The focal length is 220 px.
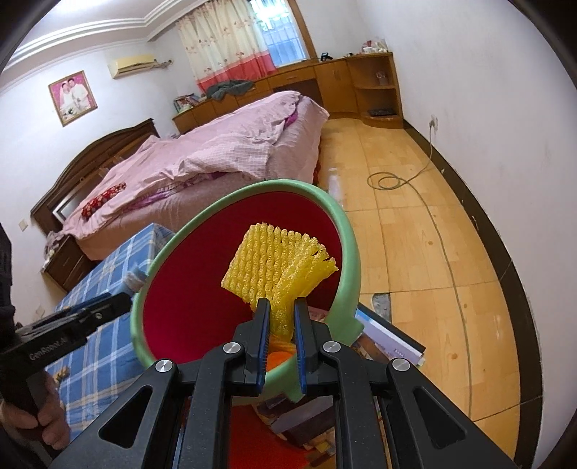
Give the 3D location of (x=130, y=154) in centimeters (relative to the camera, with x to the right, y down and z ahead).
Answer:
(-185.1, -111.6, 205.1)

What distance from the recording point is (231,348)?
0.249 ft

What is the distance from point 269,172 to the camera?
0.699 m

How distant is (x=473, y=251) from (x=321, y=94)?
2.533 meters

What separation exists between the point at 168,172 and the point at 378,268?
94.7 centimetres

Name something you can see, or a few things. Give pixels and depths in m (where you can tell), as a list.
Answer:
- pink-covered bed (224,152): 0.683 m
- cable (426,202)
- yellow foam net (278,267)
- books (390,339): 0.334 m

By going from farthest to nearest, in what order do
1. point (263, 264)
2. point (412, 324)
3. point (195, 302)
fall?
1. point (412, 324)
2. point (195, 302)
3. point (263, 264)

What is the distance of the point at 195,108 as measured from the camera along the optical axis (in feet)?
8.867

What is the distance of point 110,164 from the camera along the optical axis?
1.822 m

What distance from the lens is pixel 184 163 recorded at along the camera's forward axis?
0.741 meters

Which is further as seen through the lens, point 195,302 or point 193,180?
point 193,180

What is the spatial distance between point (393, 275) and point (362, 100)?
2.132 metres

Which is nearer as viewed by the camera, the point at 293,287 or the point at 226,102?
the point at 293,287

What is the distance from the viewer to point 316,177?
1.439 metres

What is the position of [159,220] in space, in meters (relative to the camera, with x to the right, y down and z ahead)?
(-0.557, -0.120, 0.883)

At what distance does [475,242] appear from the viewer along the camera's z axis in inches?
27.98

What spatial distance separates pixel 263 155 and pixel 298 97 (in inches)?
52.52

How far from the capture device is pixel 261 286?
0.135m
